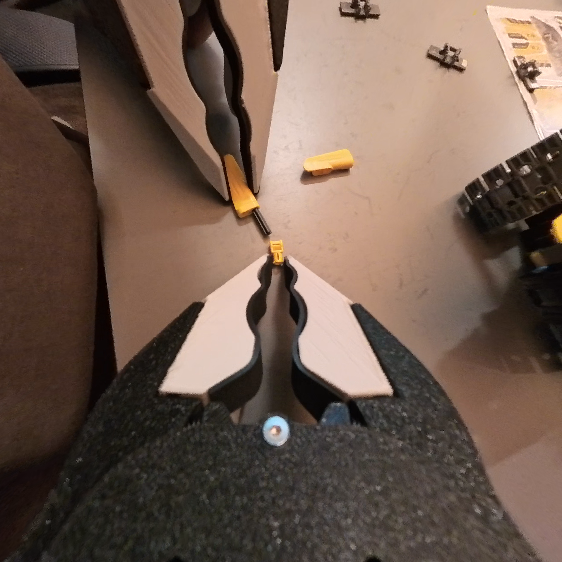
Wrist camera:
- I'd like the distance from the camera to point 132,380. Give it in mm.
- About 66 millimeters
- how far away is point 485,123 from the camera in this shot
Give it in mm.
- About 207 millimeters
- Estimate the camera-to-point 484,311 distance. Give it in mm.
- About 167 millimeters
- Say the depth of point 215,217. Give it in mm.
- About 157 millimeters
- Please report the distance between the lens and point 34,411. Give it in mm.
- About 91 millimeters
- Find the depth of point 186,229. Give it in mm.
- About 152 millimeters
